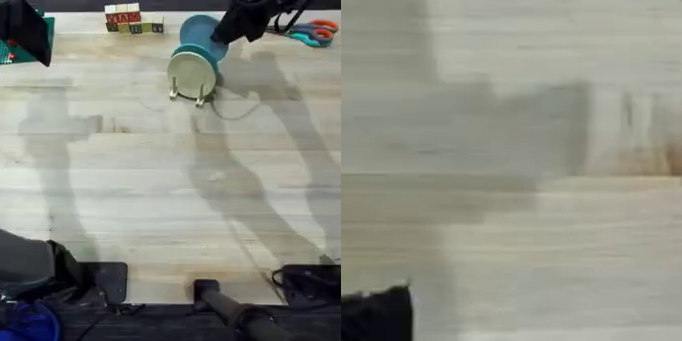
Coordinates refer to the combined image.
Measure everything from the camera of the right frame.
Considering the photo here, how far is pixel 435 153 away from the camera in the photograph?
0.383 meters

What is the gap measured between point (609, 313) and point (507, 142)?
0.407ft

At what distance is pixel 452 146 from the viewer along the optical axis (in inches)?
15.14

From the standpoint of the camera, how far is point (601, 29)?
395 millimetres

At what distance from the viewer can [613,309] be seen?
441 millimetres

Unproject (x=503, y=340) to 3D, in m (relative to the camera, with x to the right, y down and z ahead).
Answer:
(-0.005, 0.097, 0.423)

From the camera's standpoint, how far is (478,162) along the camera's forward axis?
39.2cm

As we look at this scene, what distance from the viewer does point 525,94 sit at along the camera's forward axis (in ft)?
1.281

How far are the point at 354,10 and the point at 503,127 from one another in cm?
9.5

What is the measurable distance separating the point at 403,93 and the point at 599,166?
0.378ft

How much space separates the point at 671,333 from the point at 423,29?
235mm

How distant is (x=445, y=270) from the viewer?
0.401 metres

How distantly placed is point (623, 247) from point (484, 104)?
0.119m

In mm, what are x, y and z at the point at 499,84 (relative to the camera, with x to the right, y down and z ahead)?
(-7, -43, 385)

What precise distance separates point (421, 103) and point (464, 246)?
0.081 meters

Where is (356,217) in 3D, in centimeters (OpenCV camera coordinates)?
(-8.0, 2.4, 37.8)

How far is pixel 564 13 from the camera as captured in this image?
15.22 inches

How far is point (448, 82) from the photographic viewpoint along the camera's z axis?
1.234 feet
